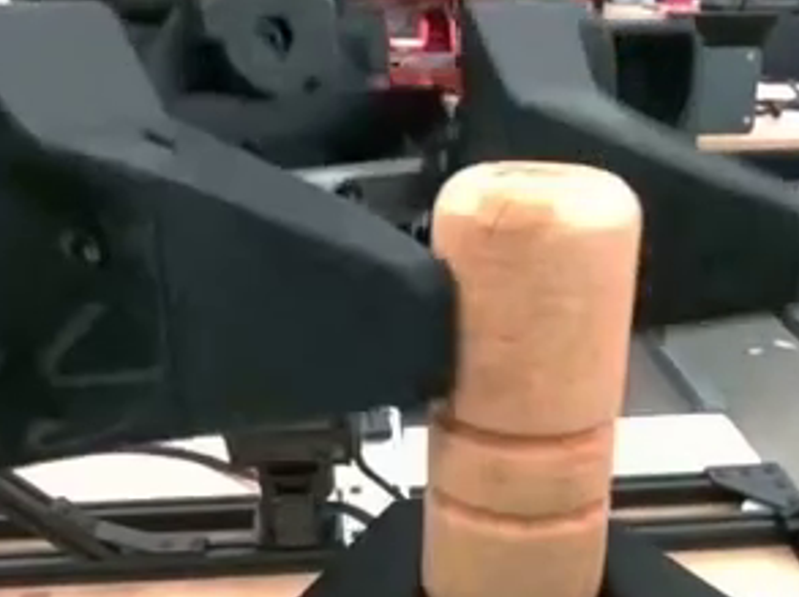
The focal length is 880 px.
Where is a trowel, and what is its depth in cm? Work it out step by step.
Position in the image: (527, 434)
Edge pixels: (423, 513), (605, 521)
Size in pixels = √((605 − 423)² + (521 − 513)²) = 182 px
Real size ≈ 1.7 cm
Depth = focal length × real size ÷ size in pixels = 880 × 1.7 ÷ 182 = 8.2 cm
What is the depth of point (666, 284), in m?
0.113
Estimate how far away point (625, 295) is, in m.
0.075
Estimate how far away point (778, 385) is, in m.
2.627
